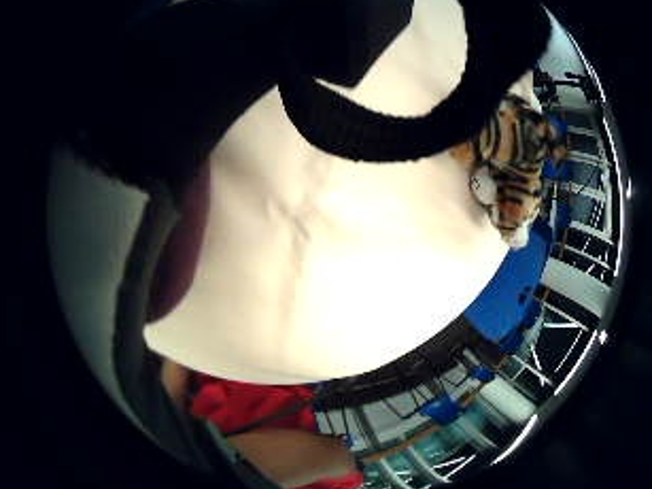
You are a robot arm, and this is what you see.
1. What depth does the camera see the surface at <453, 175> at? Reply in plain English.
Measured from the camera, the surface at <453, 175> is 12.4 centimetres away.
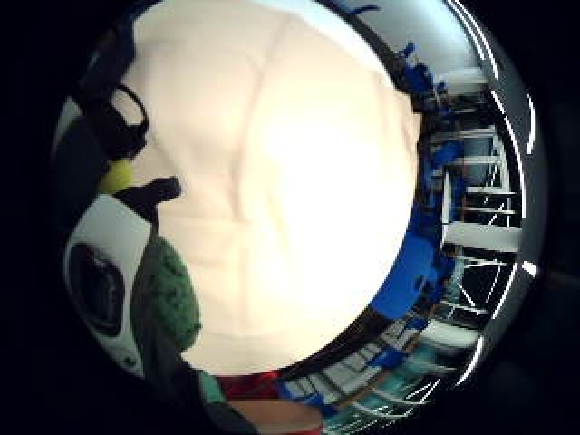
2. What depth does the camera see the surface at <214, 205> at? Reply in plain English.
Measured from the camera, the surface at <214, 205> is 14.8 centimetres away.
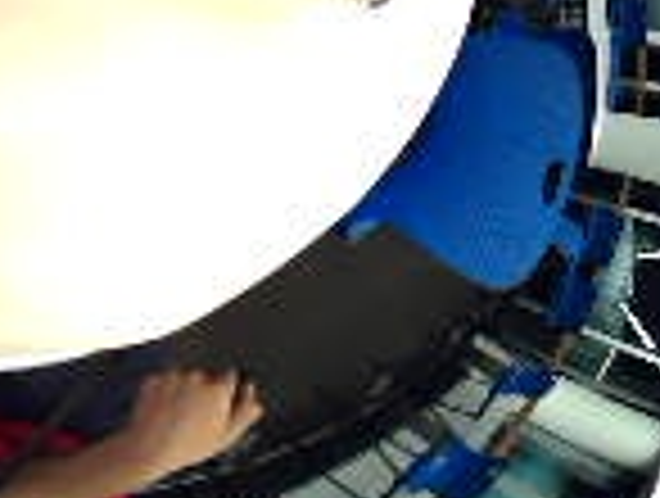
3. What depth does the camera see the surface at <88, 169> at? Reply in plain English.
Measured from the camera, the surface at <88, 169> is 13.6 centimetres away.
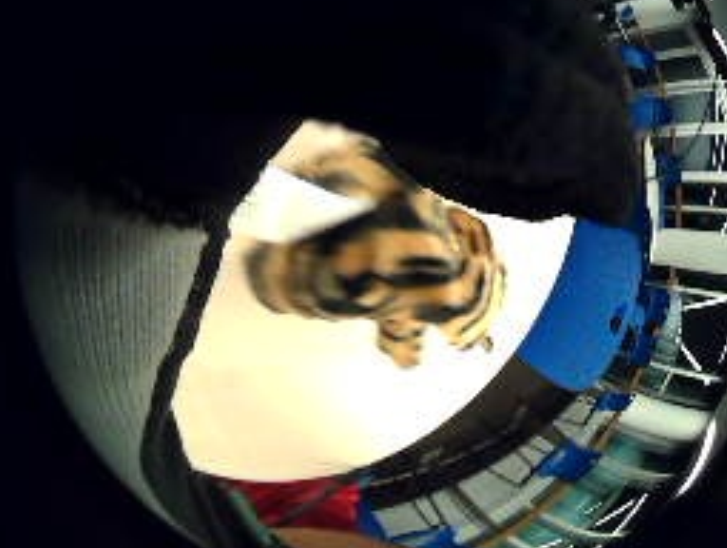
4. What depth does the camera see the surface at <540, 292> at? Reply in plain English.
Measured from the camera, the surface at <540, 292> is 22.9 centimetres away.
